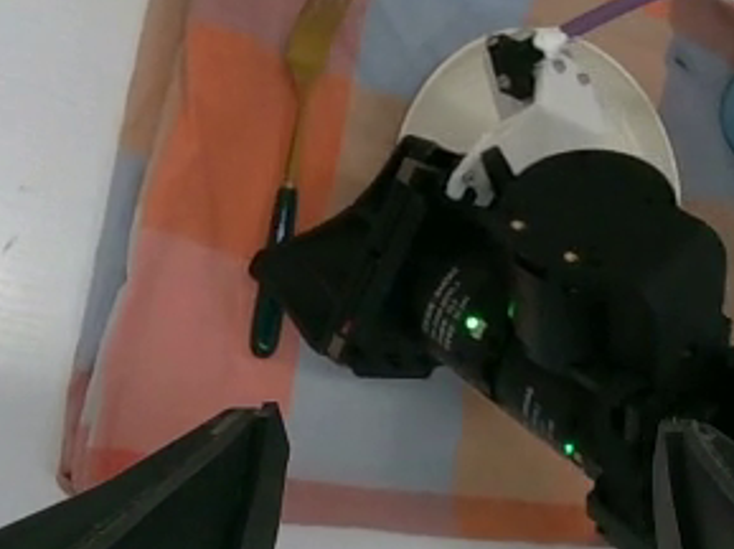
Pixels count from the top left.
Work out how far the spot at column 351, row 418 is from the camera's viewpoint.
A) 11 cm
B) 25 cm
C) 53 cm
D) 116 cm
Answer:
C
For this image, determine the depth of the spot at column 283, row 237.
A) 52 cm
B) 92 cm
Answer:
A
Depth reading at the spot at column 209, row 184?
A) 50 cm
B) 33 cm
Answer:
A
